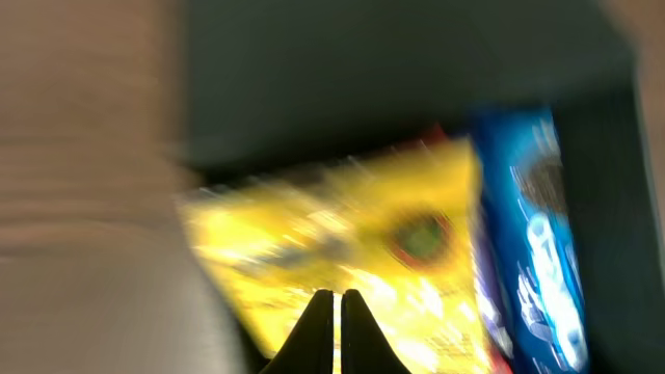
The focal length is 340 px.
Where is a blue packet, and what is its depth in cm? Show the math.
Position in the image: (515, 140)
Edge pixels: (494, 249), (570, 237)
Size in the image = sqrt((570 - 494)^2 + (249 - 237)^2) = 77 px
Real size: about 4.0 cm
Depth = focal length * real size / size in the image = 340 * 4.0 / 77 = 17.7 cm
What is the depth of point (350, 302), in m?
0.083
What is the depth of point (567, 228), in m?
0.181
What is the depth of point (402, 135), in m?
0.186
